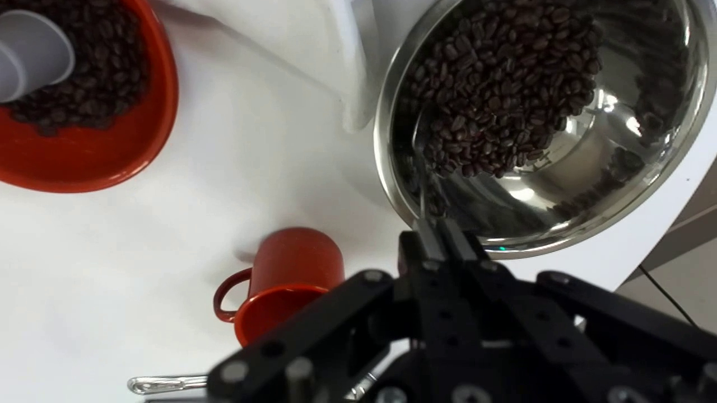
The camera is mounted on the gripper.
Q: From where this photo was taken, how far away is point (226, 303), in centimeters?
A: Point (226, 303) sits about 39.8 cm away.
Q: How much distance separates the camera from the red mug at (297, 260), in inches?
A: I'd say 12.5 in.
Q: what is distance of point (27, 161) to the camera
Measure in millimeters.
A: About 263 mm.
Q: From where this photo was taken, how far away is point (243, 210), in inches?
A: Maybe 13.7 in.
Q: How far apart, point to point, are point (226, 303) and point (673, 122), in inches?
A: It comes to 15.0 in.
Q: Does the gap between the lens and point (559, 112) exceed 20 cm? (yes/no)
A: yes
